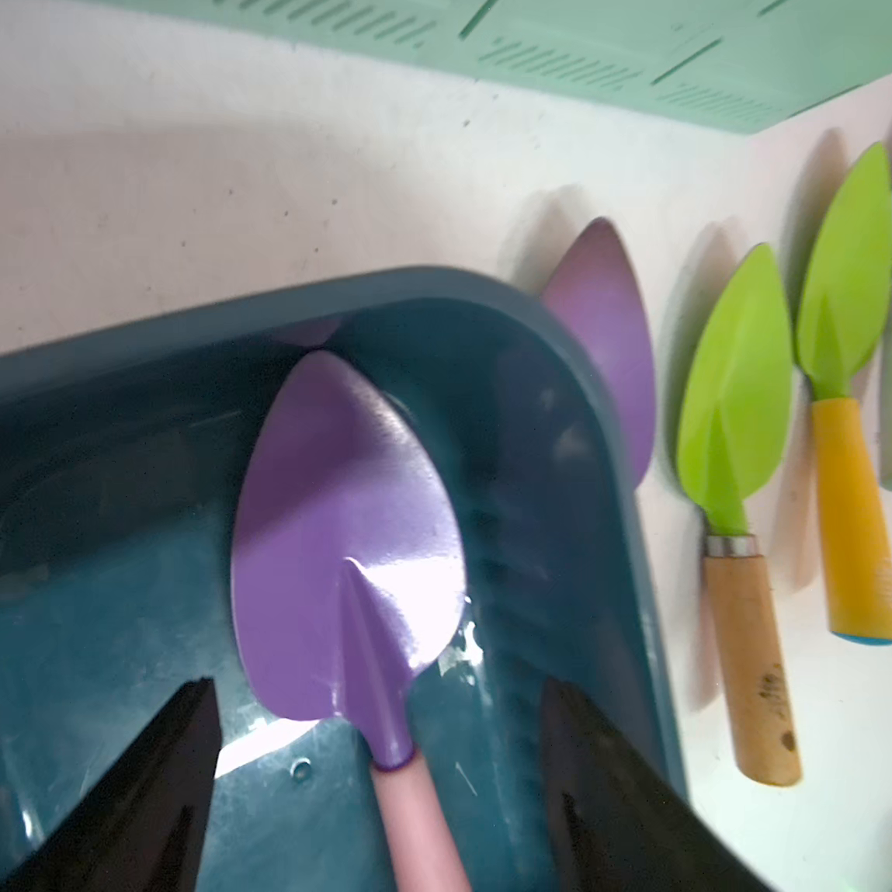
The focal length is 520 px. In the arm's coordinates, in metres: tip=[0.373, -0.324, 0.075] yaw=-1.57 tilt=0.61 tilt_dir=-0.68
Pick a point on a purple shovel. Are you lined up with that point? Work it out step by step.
Purple shovel: at (349, 564)
Going straight down, the gripper lands at: (291, 605)
Gap right in the picture ≈ 0.017 m
Gap up in the picture ≈ 0.010 m
Picture right, in the arm's axes = (cos(yaw), sin(yaw)) = (cos(-1.57), sin(-1.57)) = (0.001, -1.000)
Picture up, in the arm's axes = (-sin(yaw), cos(yaw)) = (1.000, 0.001)
Move = gap right · picture right + gap up · picture up = 0.017 · (0.001, -1.000) + 0.010 · (1.000, 0.001) = (0.010, -0.017) m
New position = tip + move = (0.373, -0.324) + (0.010, -0.017) = (0.383, -0.341) m
Length of the move = √(0.010² + (-0.017)²) = 0.01972 m
Lined up (within 0.02 m)? 0.01972 < 0.02, so yes
